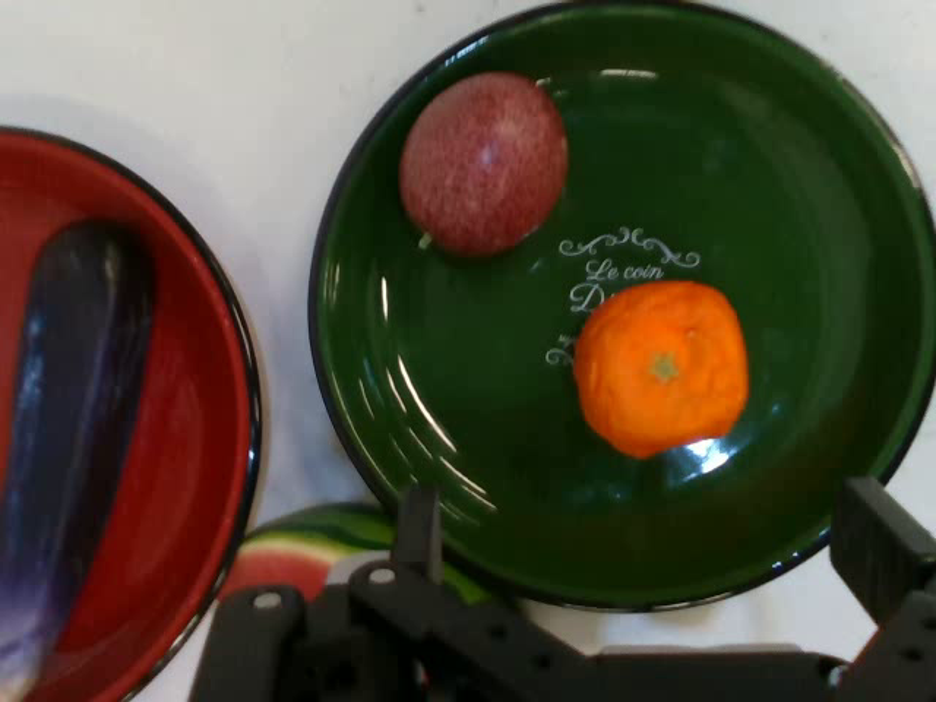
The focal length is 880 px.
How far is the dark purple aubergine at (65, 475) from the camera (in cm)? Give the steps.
Actual size ~ 17.2 cm
Edge pixels: (37, 674), (102, 222)
Apparent size = sqrt((102 - 37)**2 + (674 - 222)**2) = 457 px
Depth = focal length * actual size / apparent size = 880 * 17.2 / 457 = 33.1 cm
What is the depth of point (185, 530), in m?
0.350
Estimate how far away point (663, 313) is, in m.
0.296
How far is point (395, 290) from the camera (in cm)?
35.2
